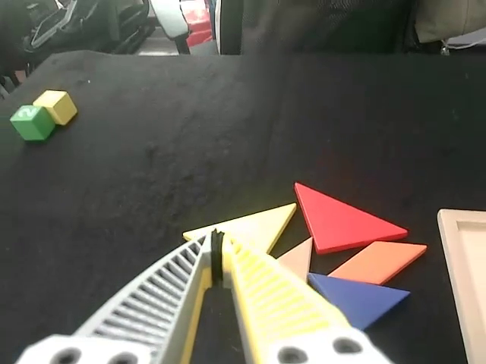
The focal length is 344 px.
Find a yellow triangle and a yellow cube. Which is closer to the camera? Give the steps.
Yellow triangle: pixel (247, 228), depth ≈ 28.4 cm
Yellow cube: pixel (57, 106), depth ≈ 40.3 cm
Compare the depths: 28.4 < 40.3
Closer to the camera: yellow triangle
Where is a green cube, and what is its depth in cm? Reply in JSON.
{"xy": [33, 123], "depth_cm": 38.4}
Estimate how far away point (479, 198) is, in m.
0.275
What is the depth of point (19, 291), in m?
0.279
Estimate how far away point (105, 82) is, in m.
0.464
